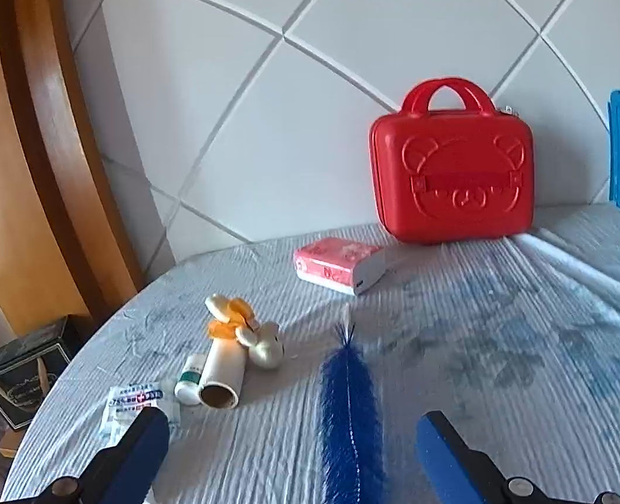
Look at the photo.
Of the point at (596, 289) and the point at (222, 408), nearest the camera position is the point at (222, 408).
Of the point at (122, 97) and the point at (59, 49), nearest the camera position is the point at (59, 49).
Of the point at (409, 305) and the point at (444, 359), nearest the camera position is the point at (444, 359).
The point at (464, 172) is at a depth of 22 inches.
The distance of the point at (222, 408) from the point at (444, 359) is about 10 inches.
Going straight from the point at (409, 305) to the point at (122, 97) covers 28 inches.
